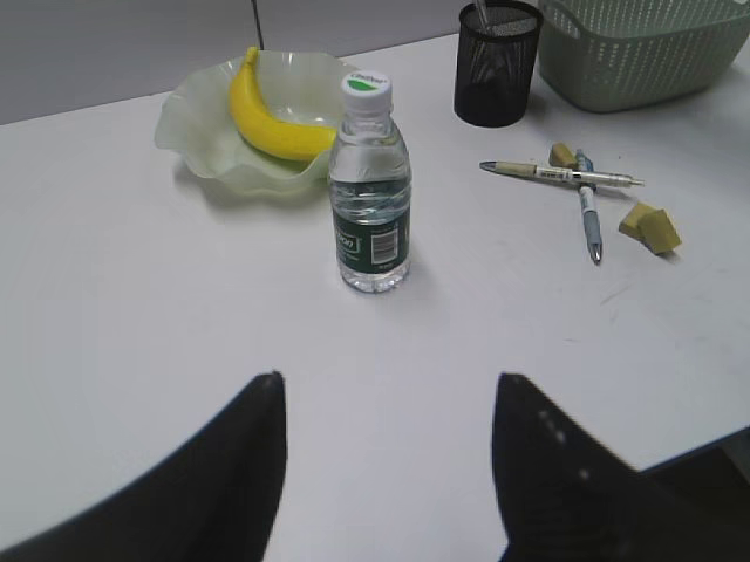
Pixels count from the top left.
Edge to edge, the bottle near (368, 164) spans 5.5 centimetres.
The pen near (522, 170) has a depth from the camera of 53.7 centimetres.
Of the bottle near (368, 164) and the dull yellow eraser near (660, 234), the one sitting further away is the dull yellow eraser.
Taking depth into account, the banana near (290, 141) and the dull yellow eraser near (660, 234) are 32.7 centimetres apart.
